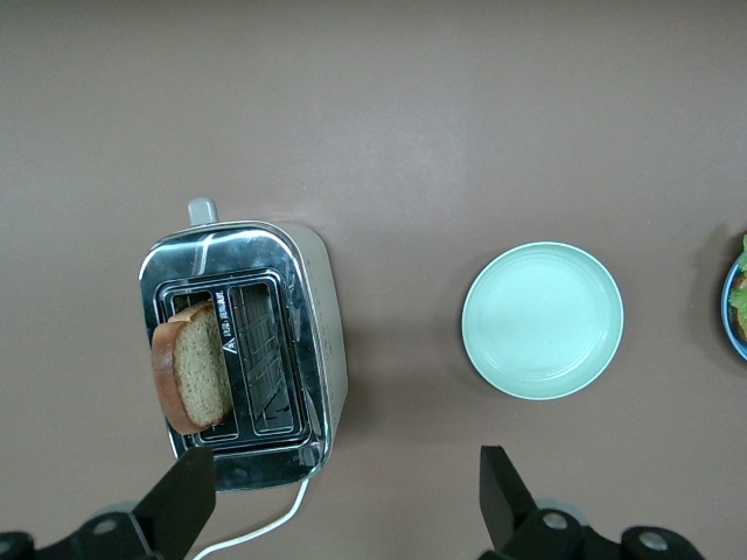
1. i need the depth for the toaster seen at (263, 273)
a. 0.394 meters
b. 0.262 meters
a
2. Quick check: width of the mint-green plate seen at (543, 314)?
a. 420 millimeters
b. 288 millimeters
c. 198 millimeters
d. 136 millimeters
c
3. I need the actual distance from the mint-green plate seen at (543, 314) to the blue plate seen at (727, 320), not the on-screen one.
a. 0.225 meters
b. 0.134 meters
a
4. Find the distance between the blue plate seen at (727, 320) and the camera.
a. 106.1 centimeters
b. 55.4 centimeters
b
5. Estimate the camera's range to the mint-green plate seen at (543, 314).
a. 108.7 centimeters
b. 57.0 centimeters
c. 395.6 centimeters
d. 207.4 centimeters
b
